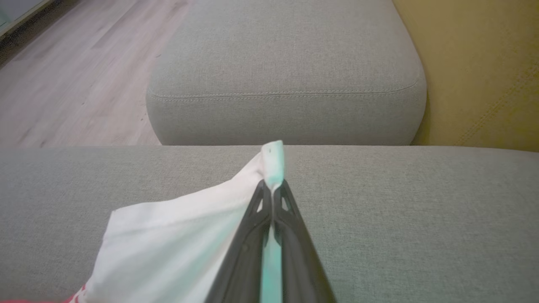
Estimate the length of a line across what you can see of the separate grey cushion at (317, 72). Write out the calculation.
Actual size ≈ 49.9 cm
Endpoints: (152, 72), (424, 72)
Size in pixels = 424 - 152 = 272 px
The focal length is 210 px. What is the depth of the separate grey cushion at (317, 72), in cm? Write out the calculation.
Distance = focal length · actual size / size in pixels = 210 · 49.9 / 272 = 38.5 cm
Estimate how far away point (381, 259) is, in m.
0.169
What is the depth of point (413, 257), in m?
0.166
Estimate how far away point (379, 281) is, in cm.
16.0
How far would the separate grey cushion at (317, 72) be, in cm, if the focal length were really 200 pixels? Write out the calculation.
Distance = focal length · actual size / size in pixels = 200 · 49.9 / 272 = 36.7 cm
